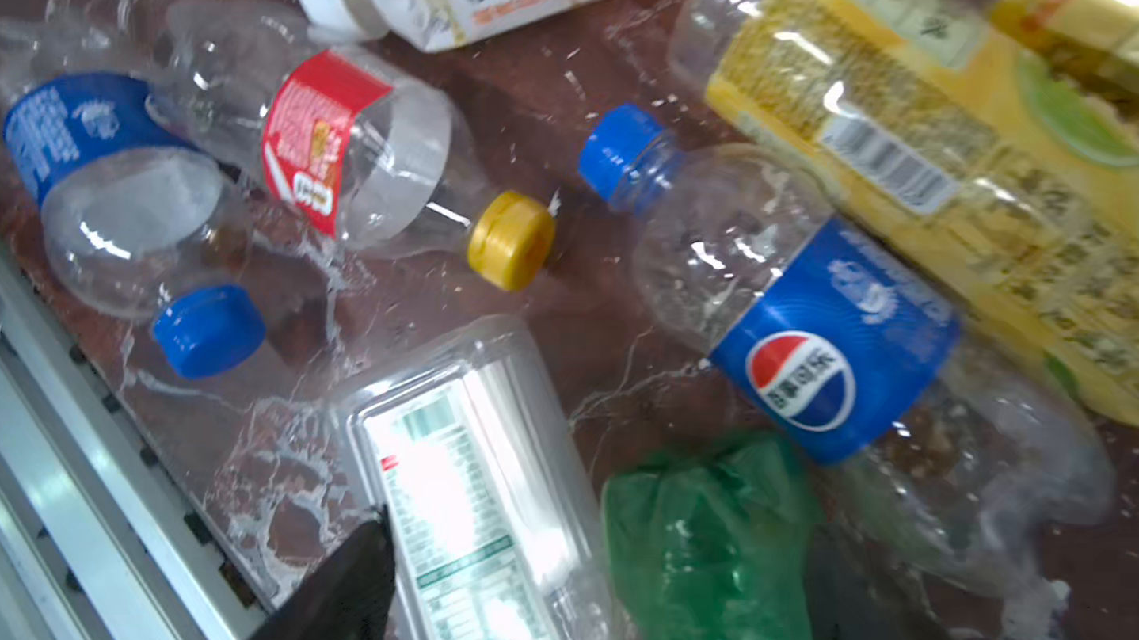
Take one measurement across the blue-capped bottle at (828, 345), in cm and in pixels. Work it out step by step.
Actual span ≈ 5.2 cm
Endpoints: (769, 415), (900, 261)
Span in the image = √((900 − 769)² + (415 − 261)²) = 202 px
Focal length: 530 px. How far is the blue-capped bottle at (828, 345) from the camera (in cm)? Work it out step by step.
Distance from the camera = focal length × actual span / span in the image = 530 × 5.2 / 202 = 13.6 cm
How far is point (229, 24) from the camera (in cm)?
19.3
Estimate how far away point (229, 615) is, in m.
0.208
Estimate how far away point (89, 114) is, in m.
0.199
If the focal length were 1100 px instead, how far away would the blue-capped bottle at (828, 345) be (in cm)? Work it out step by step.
Distance from the camera = focal length × actual span / span in the image = 1100 × 5.2 / 202 = 28.3 cm
